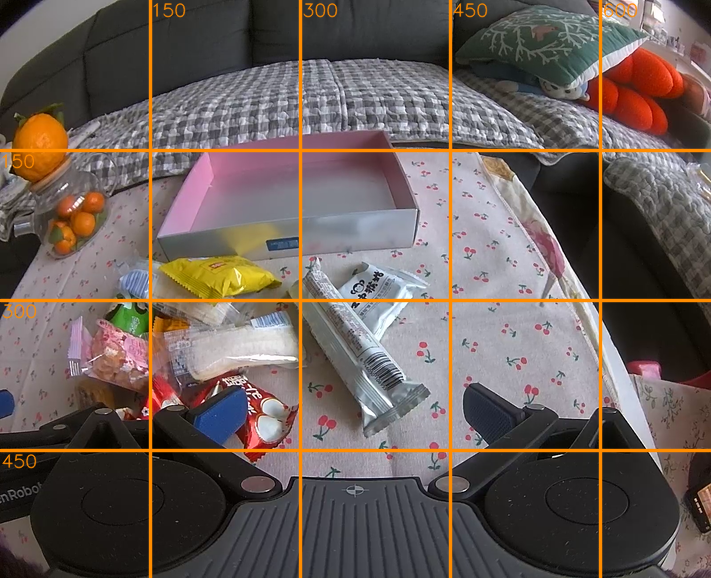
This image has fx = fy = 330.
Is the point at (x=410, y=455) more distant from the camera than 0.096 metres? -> Yes.
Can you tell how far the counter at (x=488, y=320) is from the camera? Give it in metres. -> Roughly 0.26 metres.
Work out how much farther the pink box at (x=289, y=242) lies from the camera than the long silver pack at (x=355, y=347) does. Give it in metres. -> That's about 0.08 metres.
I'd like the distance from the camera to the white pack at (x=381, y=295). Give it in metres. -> Maybe 0.26 metres.
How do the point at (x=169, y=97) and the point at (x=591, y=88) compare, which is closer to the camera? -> Closer: the point at (x=591, y=88)
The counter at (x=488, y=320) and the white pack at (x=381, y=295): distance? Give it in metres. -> Just about 0.09 metres.
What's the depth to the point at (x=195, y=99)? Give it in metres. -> That's 0.53 metres.
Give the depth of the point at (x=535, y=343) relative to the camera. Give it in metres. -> It's roughly 0.25 metres from the lens.
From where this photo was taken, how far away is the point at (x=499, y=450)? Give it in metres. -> Approximately 0.06 metres.
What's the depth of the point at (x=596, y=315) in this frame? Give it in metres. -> Looks like 0.27 metres.
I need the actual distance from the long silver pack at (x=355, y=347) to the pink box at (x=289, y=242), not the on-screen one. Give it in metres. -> The distance is about 0.13 metres.
